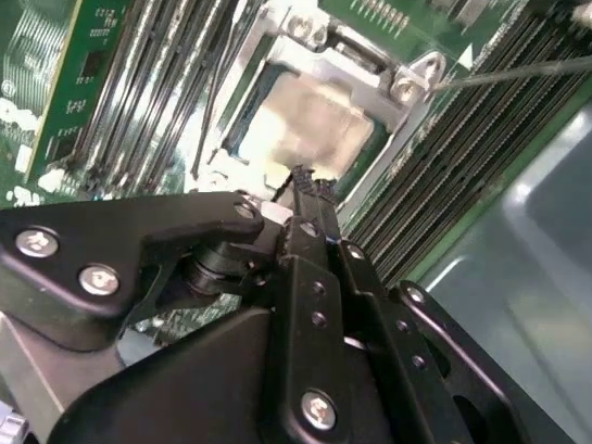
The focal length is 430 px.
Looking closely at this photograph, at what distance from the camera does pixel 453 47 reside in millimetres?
161

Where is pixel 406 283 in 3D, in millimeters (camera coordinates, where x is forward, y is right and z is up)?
(126, 32, -18)

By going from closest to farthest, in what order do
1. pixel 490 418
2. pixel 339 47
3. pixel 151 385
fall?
pixel 151 385
pixel 490 418
pixel 339 47

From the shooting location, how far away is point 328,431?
0.198ft

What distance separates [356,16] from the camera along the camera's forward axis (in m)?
0.154

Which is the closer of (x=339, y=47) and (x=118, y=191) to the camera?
(x=339, y=47)

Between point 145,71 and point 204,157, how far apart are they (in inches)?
1.57

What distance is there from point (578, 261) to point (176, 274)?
13.7cm

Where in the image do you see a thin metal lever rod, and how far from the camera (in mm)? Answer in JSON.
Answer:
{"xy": [538, 70], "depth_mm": 164}

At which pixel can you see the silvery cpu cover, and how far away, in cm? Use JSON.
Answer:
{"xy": [312, 124], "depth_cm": 16.7}

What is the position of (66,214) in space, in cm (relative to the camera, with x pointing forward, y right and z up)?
(7.6, -4.2, 0.1)

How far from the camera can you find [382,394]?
0.267 ft

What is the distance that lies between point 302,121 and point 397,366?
109mm

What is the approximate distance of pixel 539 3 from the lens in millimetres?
154

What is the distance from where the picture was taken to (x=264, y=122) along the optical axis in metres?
0.165

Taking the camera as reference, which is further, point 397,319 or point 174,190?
point 174,190

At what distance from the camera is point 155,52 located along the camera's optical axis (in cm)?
15.5

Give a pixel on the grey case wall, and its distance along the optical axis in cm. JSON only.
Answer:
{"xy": [538, 250], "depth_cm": 16.9}

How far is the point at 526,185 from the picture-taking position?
0.620 ft

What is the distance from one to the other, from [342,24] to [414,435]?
0.135 metres
